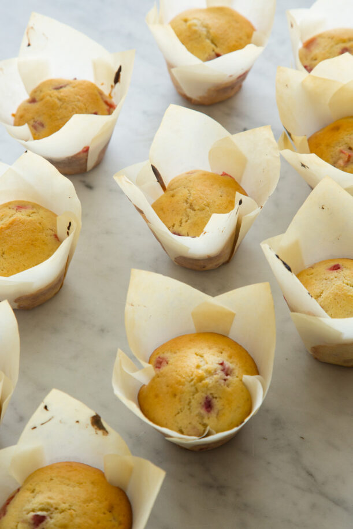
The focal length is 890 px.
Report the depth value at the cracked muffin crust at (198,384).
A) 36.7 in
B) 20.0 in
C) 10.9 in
B) 20.0 in

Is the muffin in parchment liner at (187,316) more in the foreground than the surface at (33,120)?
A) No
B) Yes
B) Yes

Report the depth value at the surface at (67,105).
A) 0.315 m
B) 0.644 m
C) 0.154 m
B) 0.644 m

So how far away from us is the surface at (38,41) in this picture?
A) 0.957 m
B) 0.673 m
B) 0.673 m

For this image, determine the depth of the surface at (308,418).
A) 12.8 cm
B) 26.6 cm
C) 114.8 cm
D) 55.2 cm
D) 55.2 cm

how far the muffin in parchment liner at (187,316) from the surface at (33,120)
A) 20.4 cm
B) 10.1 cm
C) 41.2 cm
A) 20.4 cm

